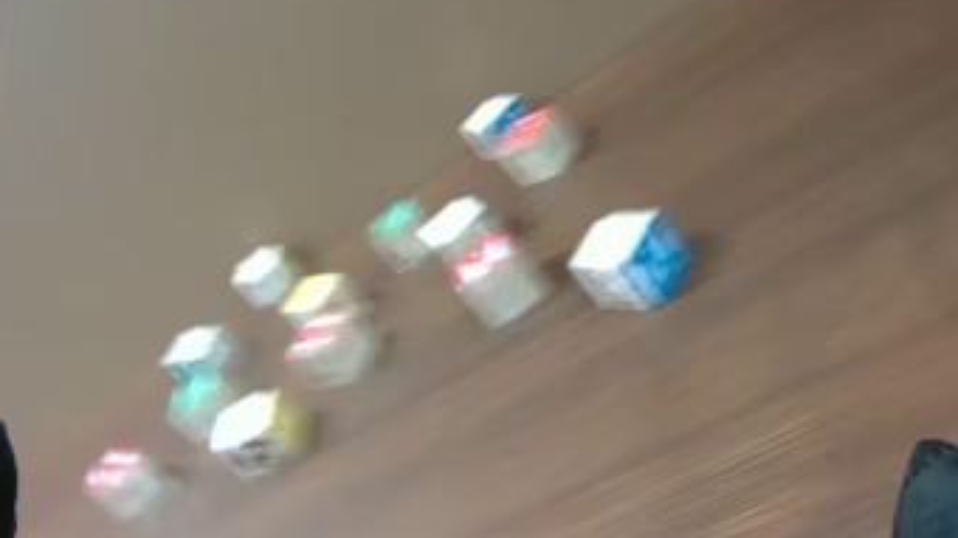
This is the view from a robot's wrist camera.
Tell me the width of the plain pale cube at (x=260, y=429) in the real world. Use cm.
4.6 centimeters

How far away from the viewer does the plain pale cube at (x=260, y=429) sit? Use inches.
19.1 inches

